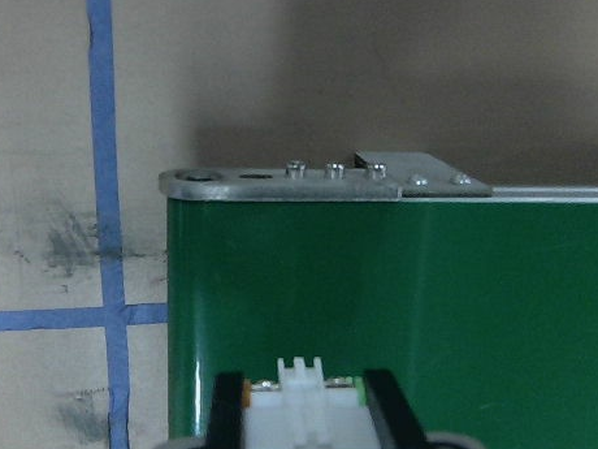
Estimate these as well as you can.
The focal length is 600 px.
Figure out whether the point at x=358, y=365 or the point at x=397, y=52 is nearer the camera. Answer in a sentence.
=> It's the point at x=358, y=365.
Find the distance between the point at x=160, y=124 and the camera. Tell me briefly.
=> About 0.259 metres from the camera.
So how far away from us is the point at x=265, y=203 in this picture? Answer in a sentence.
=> I'd say 0.201 metres.
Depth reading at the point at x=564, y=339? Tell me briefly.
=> About 0.234 metres.
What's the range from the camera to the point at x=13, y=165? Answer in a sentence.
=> The point at x=13, y=165 sits about 0.254 metres away.
